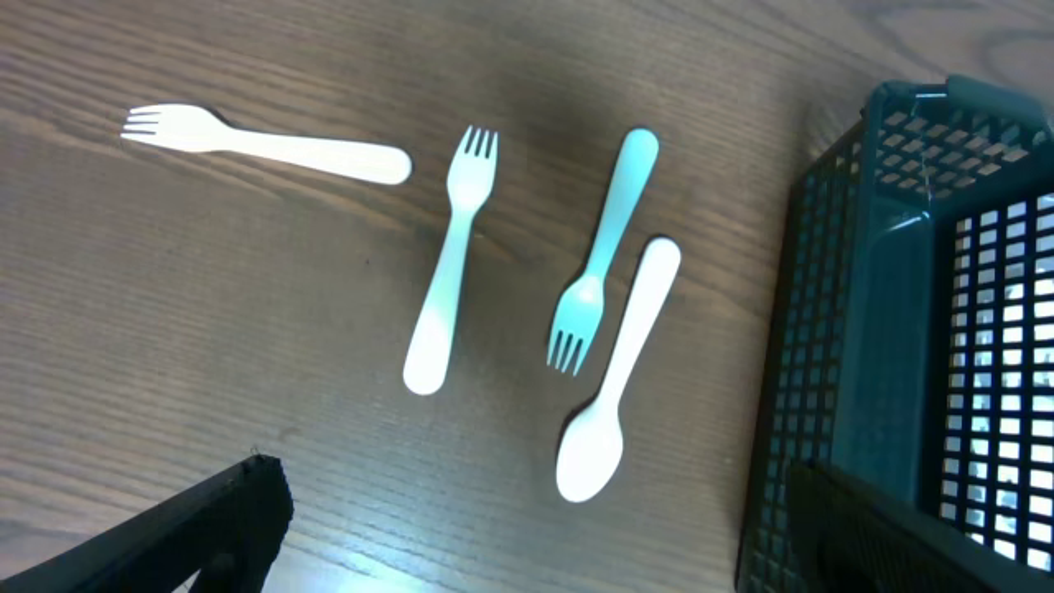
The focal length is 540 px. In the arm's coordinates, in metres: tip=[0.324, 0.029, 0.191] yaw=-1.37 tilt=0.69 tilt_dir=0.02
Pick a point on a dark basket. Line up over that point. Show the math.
Dark basket: pixel (909, 381)
Where the gripper would land: (473, 438)
Error right in the picture ≈ 0.267 m
Error up in the picture ≈ 0.033 m
Picture right, in the arm's axes = (cos(yaw), sin(yaw)) = (cos(-1.37), sin(-1.37)) = (0.199, -0.980)
Picture up, in the arm's axes = (-sin(yaw), cos(yaw)) = (0.980, 0.199)
Move = error right × picture right + error up × picture up = 0.267 × (0.199, -0.980) + 0.033 × (0.980, 0.199) = (0.085, -0.255) m
Goal = tip + move = (0.324, 0.029) + (0.085, -0.255) = (0.409, -0.226) m
Distance to move = √(0.085² + (-0.255)²) = 0.269 m
Lined up already (within 0.02 m)? 0.269 ≥ 0.02, so no
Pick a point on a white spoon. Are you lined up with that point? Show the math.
White spoon: pixel (590, 445)
Where the gripper would land: (473, 438)
Error right in the picture ≈ 0.064 m
Error up in the picture ≈ -0.004 m
Picture right, in the arm's axes = (cos(yaw), sin(yaw)) = (cos(-1.37), sin(-1.37)) = (0.199, -0.980)
Picture up, in the arm's axes = (-sin(yaw), cos(yaw)) = (0.980, 0.199)
Move = error right × picture right + error up × picture up = 0.064 × (0.199, -0.980) + (-0.004) × (0.980, 0.199) = (0.009, -0.064) m
Goal = tip + move = (0.324, 0.029) + (0.009, -0.064) = (0.333, -0.035) m
Distance to move = √(0.009² + (-0.064)²) = 0.065 m
Lined up (within 0.02 m)? 0.065 ≥ 0.02, so no
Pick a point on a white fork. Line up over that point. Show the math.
White fork: pixel (185, 129)
Where the gripper would land: (473, 438)
Error right in the picture ≈ -0.167 m
Error up in the picture ≈ 0.168 m
Picture right, in the arm's axes = (cos(yaw), sin(yaw)) = (cos(-1.37), sin(-1.37)) = (0.199, -0.980)
Picture up, in the arm's axes = (-sin(yaw), cos(yaw)) = (0.980, 0.199)
Move = error right × picture right + error up × picture up = -0.167 × (0.199, -0.980) + 0.168 × (0.980, 0.199) = (0.131, 0.197) m
Goal = tip + move = (0.324, 0.029) + (0.131, 0.197) = (0.455, 0.226) m
Distance to move = √(0.131² + 0.197²) = 0.237 m
Lined up already (within 0.02 m)? 0.237 ≥ 0.02, so no
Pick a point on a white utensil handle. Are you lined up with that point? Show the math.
White utensil handle: pixel (374, 163)
Where the gripper would land: (473, 438)
Error right in the picture ≈ -0.062 m
Error up in the picture ≈ 0.153 m
Picture right, in the arm's axes = (cos(yaw), sin(yaw)) = (cos(-1.37), sin(-1.37)) = (0.199, -0.980)
Picture up, in the arm's axes = (-sin(yaw), cos(yaw)) = (0.980, 0.199)
Move = error right × picture right + error up × picture up = -0.062 × (0.199, -0.980) + 0.153 × (0.980, 0.199) = (0.138, 0.091) m
Goal = tip + move = (0.324, 0.029) + (0.138, 0.091) = (0.462, 0.120) m
Distance to move = √(0.138² + 0.091²) = 0.165 m
Lined up (within 0.02 m)? 0.165 ≥ 0.02, so no
